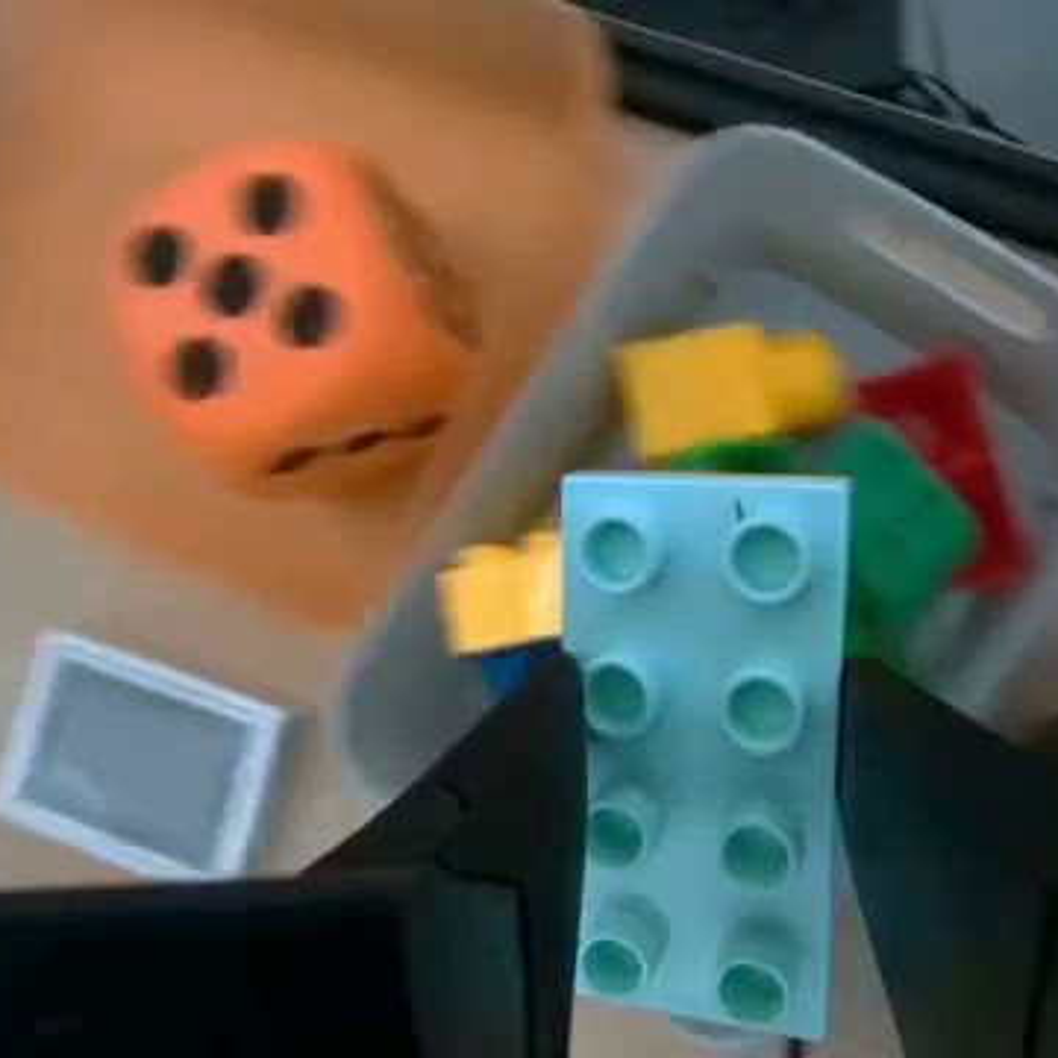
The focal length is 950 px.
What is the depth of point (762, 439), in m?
0.245
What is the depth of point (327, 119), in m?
0.330
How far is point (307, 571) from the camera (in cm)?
32.4
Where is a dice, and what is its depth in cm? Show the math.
Position in the image: (286, 292)
Endpoints: (174, 182), (413, 461)
Span in pixels = √((413 − 174)² + (461 − 182)²) = 367 px
Real span ≈ 9.9 cm
Depth = focal length × real span ÷ span in pixels = 950 × 9.9 ÷ 367 = 25.6 cm
